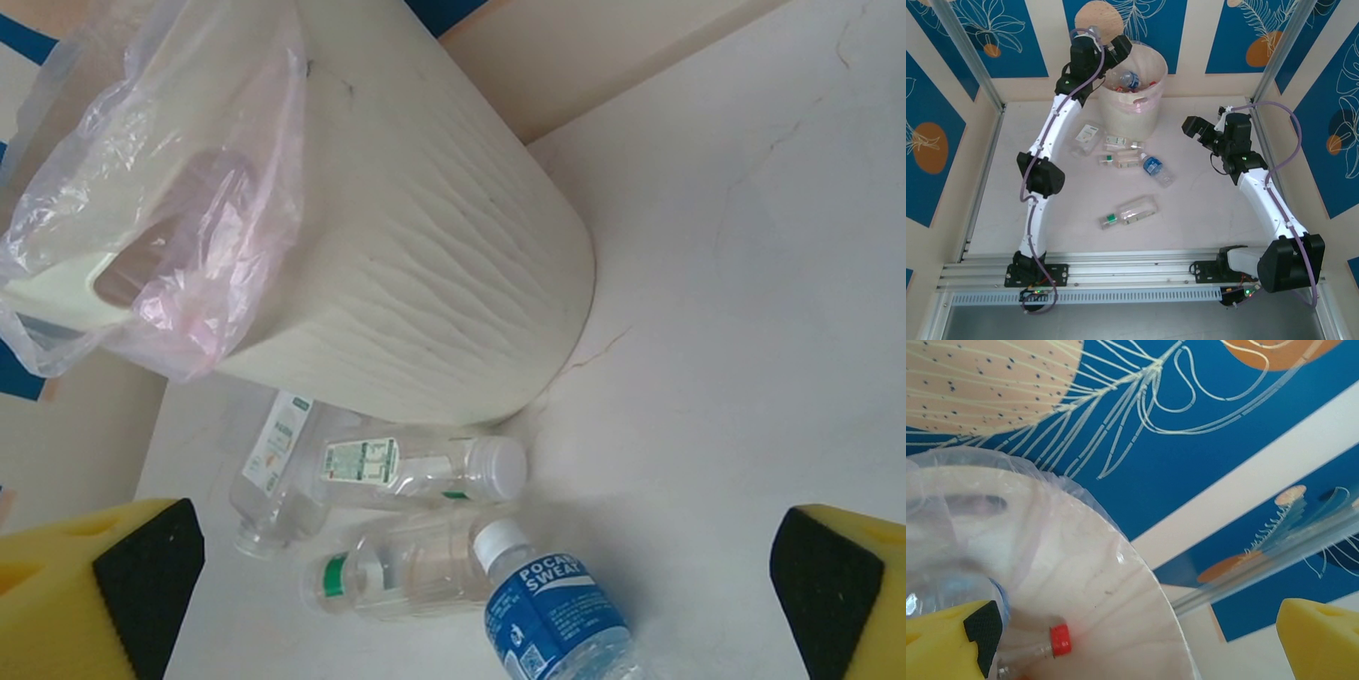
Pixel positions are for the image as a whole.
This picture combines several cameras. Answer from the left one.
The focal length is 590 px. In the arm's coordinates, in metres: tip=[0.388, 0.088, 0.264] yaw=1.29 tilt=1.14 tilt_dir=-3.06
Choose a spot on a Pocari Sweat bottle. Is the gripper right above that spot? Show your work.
Pocari Sweat bottle: pixel (550, 621)
Going straight down, the gripper lands at: (825, 628)
Gap right in the picture ≈ -0.108 m
Gap up in the picture ≈ 0.004 m
Picture right, in the arm's axes = (cos(yaw), sin(yaw)) = (cos(1.29), sin(1.29)) = (0.277, 0.961)
Picture up, in the arm's axes = (-sin(yaw), cos(yaw)) = (-0.961, 0.277)
Move = gap right × picture right + gap up × picture up = -0.108 × (0.277, 0.961) + 0.004 × (-0.961, 0.277) = (-0.034, -0.103) m
New position = tip + move = (0.388, 0.088) + (-0.034, -0.103) = (0.354, -0.015) m
Distance to move = √((-0.034)² + (-0.103)²) = 0.108 m
Lined up (within 0.02 m)? 0.108 ≥ 0.02, so no
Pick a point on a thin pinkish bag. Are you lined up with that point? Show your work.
Thin pinkish bag: pixel (179, 229)
Going straight down, the gripper lands at: (825, 628)
Gap right in the picture ≈ -0.134 m
Gap up in the picture ≈ 0.122 m
Picture right, in the arm's axes = (cos(yaw), sin(yaw)) = (cos(1.29), sin(1.29)) = (0.277, 0.961)
Picture up, in the arm's axes = (-sin(yaw), cos(yaw)) = (-0.961, 0.277)
Move = gap right × picture right + gap up × picture up = -0.134 × (0.277, 0.961) + 0.122 × (-0.961, 0.277) = (-0.154, -0.095) m
New position = tip + move = (0.388, 0.088) + (-0.154, -0.095) = (0.234, -0.007) m
Distance to move = √((-0.154)² + (-0.095)²) = 0.181 m
Lined up (within 0.02 m)? 0.181 ≥ 0.02, so no
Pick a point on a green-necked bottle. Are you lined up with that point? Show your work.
Green-necked bottle: pixel (377, 575)
Going straight down, the gripper lands at: (825, 628)
Gap right in the picture ≈ -0.247 m
Gap up in the picture ≈ 0.037 m
Picture right, in the arm's axes = (cos(yaw), sin(yaw)) = (cos(1.29), sin(1.29)) = (0.277, 0.961)
Picture up, in the arm's axes = (-sin(yaw), cos(yaw)) = (-0.961, 0.277)
Move = gap right × picture right + gap up × picture up = -0.247 × (0.277, 0.961) + 0.037 × (-0.961, 0.277) = (-0.104, -0.227) m
New position = tip + move = (0.388, 0.088) + (-0.104, -0.227) = (0.284, -0.139) m
Distance to move = √((-0.104)² + (-0.227)²) = 0.250 m
Lined up (within 0.02 m)? 0.250 ≥ 0.02, so no
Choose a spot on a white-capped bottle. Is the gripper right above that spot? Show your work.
White-capped bottle: pixel (427, 467)
Going straight down, the gripper lands at: (825, 628)
Gap right in the picture ≈ -0.205 m
Gap up in the picture ≈ 0.100 m
Picture right, in the arm's axes = (cos(yaw), sin(yaw)) = (cos(1.29), sin(1.29)) = (0.277, 0.961)
Picture up, in the arm's axes = (-sin(yaw), cos(yaw)) = (-0.961, 0.277)
Move = gap right × picture right + gap up × picture up = -0.205 × (0.277, 0.961) + 0.100 × (-0.961, 0.277) = (-0.153, -0.169) m
New position = tip + move = (0.388, 0.088) + (-0.153, -0.169) = (0.235, -0.081) m
Distance to move = √((-0.153)² + (-0.169)²) = 0.228 m
Lined up (within 0.02 m)? 0.228 ≥ 0.02, so no
